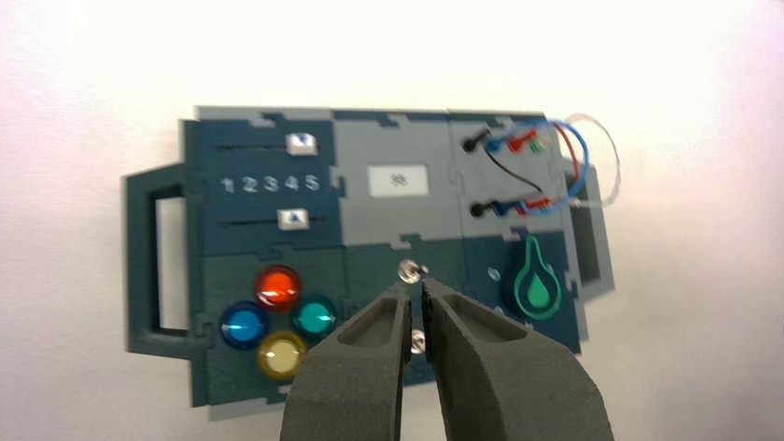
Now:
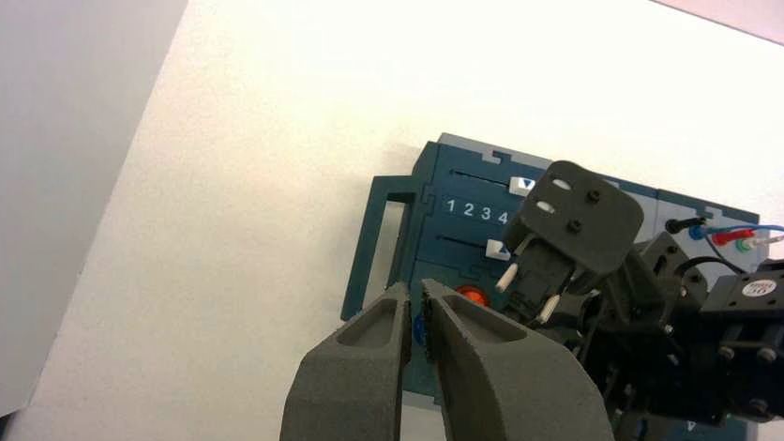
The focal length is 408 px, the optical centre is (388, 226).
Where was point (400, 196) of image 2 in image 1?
[166, 191]
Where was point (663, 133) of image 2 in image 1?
[457, 55]
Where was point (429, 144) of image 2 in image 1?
[183, 122]
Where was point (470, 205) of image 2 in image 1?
[249, 180]
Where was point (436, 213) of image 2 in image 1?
[213, 199]
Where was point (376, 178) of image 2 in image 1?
[128, 179]
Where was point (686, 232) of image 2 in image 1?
[482, 146]
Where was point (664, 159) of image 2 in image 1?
[464, 81]
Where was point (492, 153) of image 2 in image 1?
[261, 116]
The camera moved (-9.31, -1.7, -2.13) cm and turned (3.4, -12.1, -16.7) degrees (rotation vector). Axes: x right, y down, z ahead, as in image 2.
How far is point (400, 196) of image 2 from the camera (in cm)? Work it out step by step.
Same point in image 1: (166, 191)
Lens distortion: small
Without the rotation = (166, 191) rotated by (-3.4, 12.1, 16.7) degrees = (281, 172)
Shift in x = 281 - 400 = -119 px
Pixels from centre = 281 - 388 = -107 px
Depth = (focal length · move right - pixels from centre · move ahead) / shift = (408 · (-9.31) - (-107) · (-2.13)) / (-119) = (-3798.48 - 227.91) / (-119) = -4026.39 / (-119) = 33.8 cm
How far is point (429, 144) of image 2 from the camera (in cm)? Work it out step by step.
Same point in image 1: (183, 122)
Lens distortion: small
Without the rotation = (183, 122) rotated by (-3.4, 12.1, 16.7) degrees = (314, 116)
Shift in x = 314 - 429 = -115 px
Pixels from centre = 314 - 388 = -74 px
Depth = (focal length · move right - pixels from centre · move ahead) / shift = (408 · (-9.31) - (-74) · (-2.13)) / (-115) = (-3798.48 - 157.62) / (-115) = -3956.1 / (-115) = 34.4 cm
